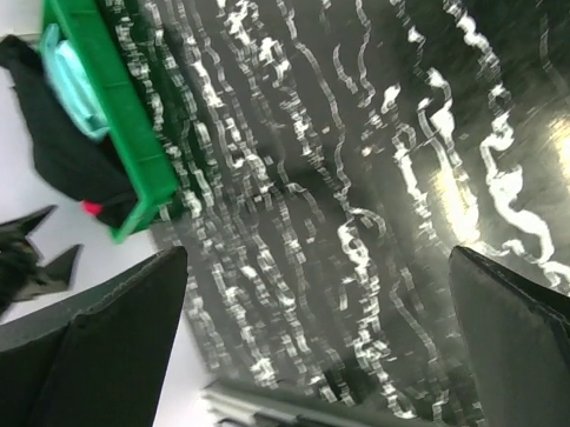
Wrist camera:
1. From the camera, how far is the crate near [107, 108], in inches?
around 26.2 inches
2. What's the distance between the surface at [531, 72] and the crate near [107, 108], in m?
around 0.573 meters
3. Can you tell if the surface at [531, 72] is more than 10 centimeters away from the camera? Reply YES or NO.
YES
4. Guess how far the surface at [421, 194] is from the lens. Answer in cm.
around 34.8 centimeters
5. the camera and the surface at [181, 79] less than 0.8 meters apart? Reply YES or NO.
YES
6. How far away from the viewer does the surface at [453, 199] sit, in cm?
around 32.6 centimeters
